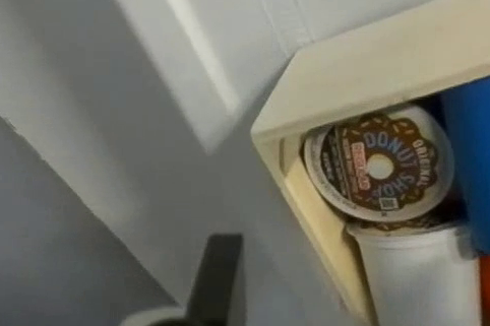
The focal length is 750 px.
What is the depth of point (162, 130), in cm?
44.0
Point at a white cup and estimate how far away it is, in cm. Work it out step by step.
Location: (422, 291)
Opposite edges: (369, 293), (478, 264)
Size in pixels = √((478 - 369)² + (293 - 264)²) = 113 px
True size ≈ 3.9 cm
Distance = focal length × true size / size in pixels = 750 × 3.9 / 113 = 25.9 cm
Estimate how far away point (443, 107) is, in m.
0.224
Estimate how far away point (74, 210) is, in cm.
47.7
